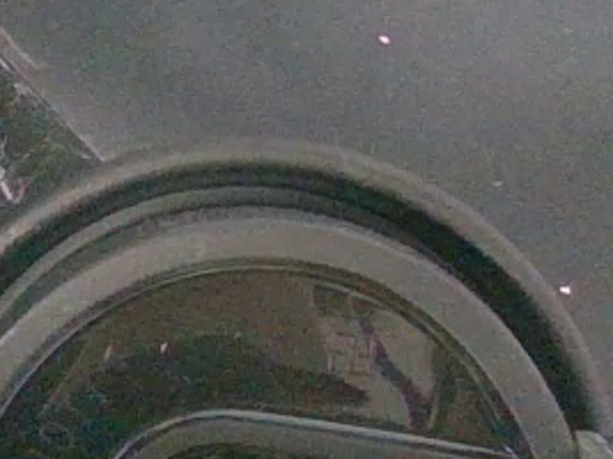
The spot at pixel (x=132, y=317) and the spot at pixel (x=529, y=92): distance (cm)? 16.9
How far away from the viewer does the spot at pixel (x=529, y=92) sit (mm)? 238
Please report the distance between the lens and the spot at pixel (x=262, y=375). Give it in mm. 97
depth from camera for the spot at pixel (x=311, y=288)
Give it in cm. 9.6
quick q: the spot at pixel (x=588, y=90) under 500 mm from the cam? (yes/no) Yes
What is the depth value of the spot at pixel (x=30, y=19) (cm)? 21.8
